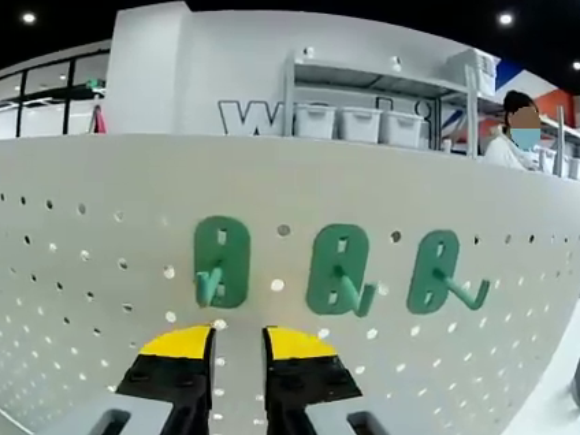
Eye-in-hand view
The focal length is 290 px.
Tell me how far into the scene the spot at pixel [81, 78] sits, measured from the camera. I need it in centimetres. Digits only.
261
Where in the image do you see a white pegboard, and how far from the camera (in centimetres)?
[69, 266], 13 cm
